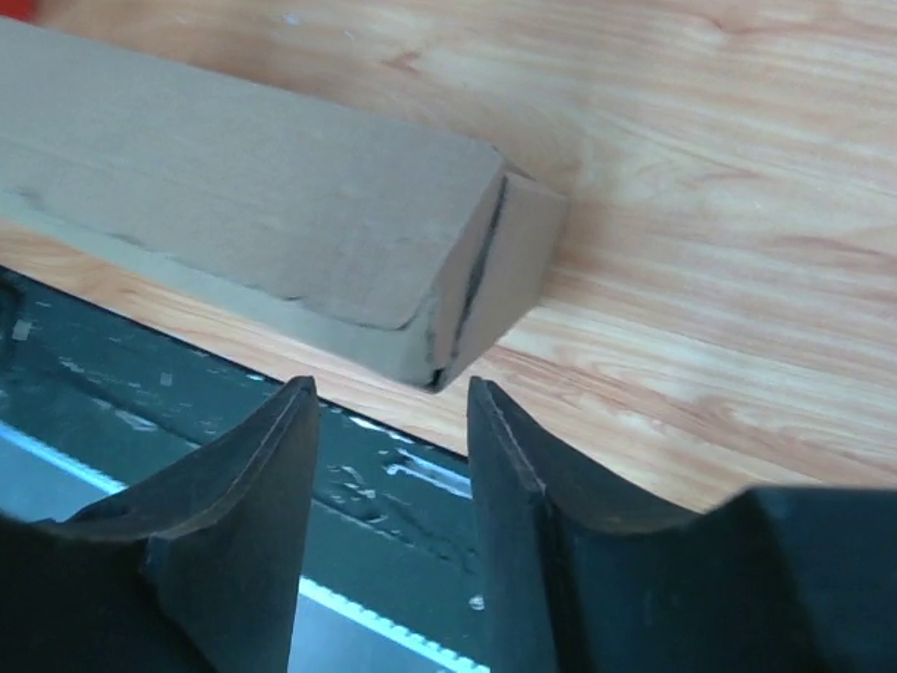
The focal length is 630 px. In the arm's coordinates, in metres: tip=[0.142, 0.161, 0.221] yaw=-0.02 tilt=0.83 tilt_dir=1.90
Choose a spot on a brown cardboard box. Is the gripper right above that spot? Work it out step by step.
Brown cardboard box: pixel (352, 224)
Going straight down, the gripper lands at: (518, 308)
Offset right in the picture ~ -0.007 m
Offset up in the picture ~ 0.039 m
Picture right, in the arm's axes = (cos(yaw), sin(yaw)) = (cos(-0.02), sin(-0.02)) = (1.000, -0.020)
Picture up, in the arm's axes = (-sin(yaw), cos(yaw)) = (0.020, 1.000)
Move = offset right * picture right + offset up * picture up = -0.007 * (1.000, -0.020) + 0.039 * (0.020, 1.000) = (-0.006, 0.039) m
Target = tip + move = (0.142, 0.161) + (-0.006, 0.039) = (0.136, 0.200) m
Length of the move = sqrt((-0.006)**2 + 0.039**2) = 0.039 m
Lined up (within 0.02 m)? 0.039 >= 0.02, so no
